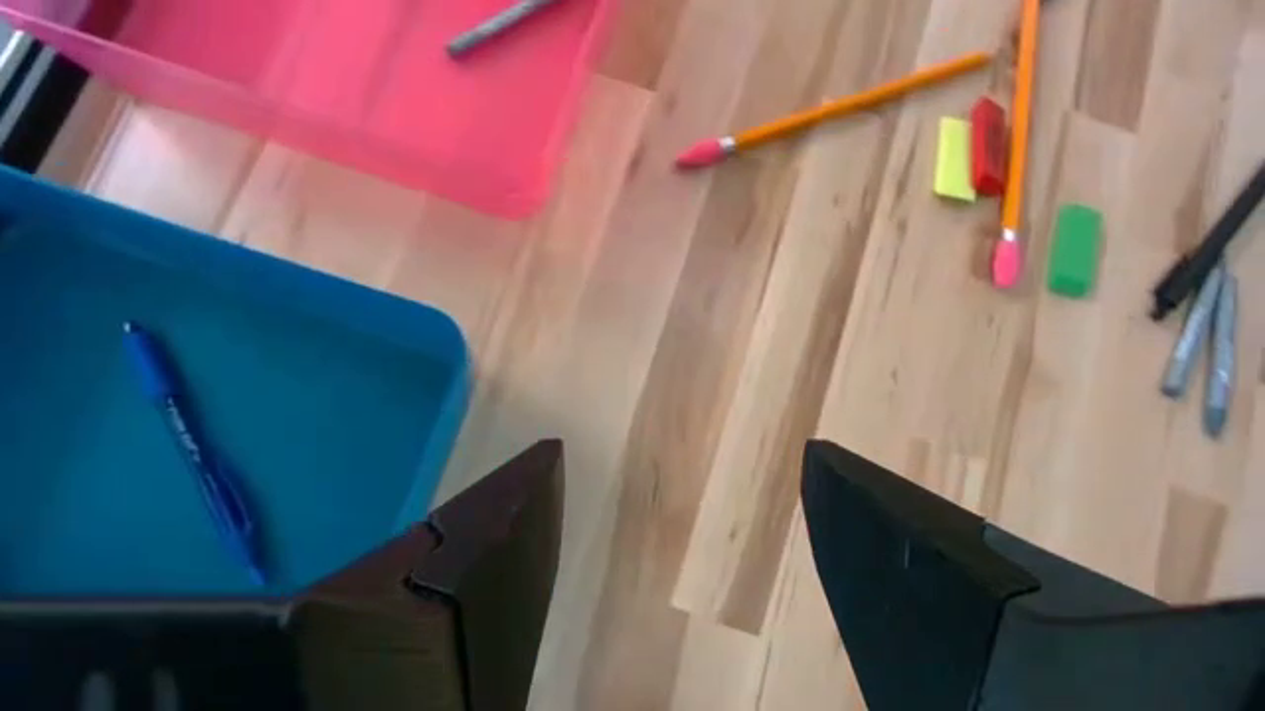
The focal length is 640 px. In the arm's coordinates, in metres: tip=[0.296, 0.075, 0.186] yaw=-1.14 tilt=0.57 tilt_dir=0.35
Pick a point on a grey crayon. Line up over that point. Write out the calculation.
Grey crayon: at (1192, 338)
Going straight down, the gripper lands at: (636, 492)
Gap right in the picture ~ 0.293 m
Gap up in the picture ~ 0.080 m
Picture right, in the arm's axes = (cos(yaw), sin(yaw)) = (cos(-1.14), sin(-1.14)) = (0.418, -0.909)
Picture up, in the arm's axes = (-sin(yaw), cos(yaw)) = (0.909, 0.418)
Move = gap right * picture right + gap up * picture up = 0.293 * (0.418, -0.909) + 0.080 * (0.909, 0.418) = (0.195, -0.233) m
Target = tip + move = (0.296, 0.075) + (0.195, -0.233) = (0.491, -0.158) m
Length of the move = sqrt(0.195**2 + (-0.233)**2) = 0.304 m
Lined up before the move (within 0.02 m)? 0.304 >= 0.02, so no
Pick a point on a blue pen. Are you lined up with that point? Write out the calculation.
Blue pen: at (222, 496)
Going straight down, the gripper lands at: (636, 492)
Gap right in the picture ~ -0.187 m
Gap up in the picture ~ -0.003 m
Picture right, in the arm's axes = (cos(yaw), sin(yaw)) = (cos(-1.14), sin(-1.14)) = (0.418, -0.909)
Picture up, in the arm's axes = (-sin(yaw), cos(yaw)) = (0.909, 0.418)
Move = gap right * picture right + gap up * picture up = -0.187 * (0.418, -0.909) + (-0.003) * (0.909, 0.418) = (-0.081, 0.169) m
Target = tip + move = (0.296, 0.075) + (-0.081, 0.169) = (0.215, 0.244) m
Length of the move = sqrt((-0.081)**2 + 0.169**2) = 0.187 m
Lined up (within 0.02 m)? 0.187 >= 0.02, so no
